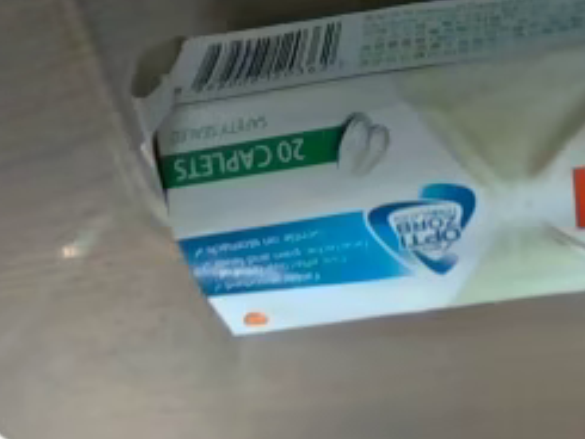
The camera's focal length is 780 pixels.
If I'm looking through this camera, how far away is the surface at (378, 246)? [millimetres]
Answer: Around 135 millimetres.
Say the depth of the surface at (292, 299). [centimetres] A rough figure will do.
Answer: Approximately 14 centimetres.
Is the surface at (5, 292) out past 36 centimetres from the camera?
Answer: No
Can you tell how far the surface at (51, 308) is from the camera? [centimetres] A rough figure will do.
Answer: That's 21 centimetres.
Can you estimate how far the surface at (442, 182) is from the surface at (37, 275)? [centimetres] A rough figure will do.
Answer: My estimate is 12 centimetres.
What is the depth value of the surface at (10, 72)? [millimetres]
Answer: Somewhere near 177 millimetres.
